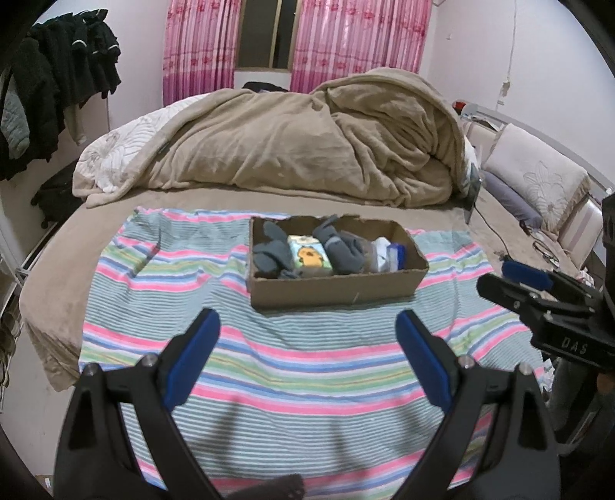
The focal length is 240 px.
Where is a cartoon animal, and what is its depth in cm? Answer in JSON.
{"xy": [310, 257], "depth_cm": 29.3}
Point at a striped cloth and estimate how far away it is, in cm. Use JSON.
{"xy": [314, 393], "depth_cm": 24.2}
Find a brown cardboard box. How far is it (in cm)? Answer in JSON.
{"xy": [355, 289], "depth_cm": 30.5}
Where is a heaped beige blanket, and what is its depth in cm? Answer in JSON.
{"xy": [379, 137], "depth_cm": 56.4}
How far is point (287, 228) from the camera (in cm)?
36.7
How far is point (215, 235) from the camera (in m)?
0.411
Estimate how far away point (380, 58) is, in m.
2.028
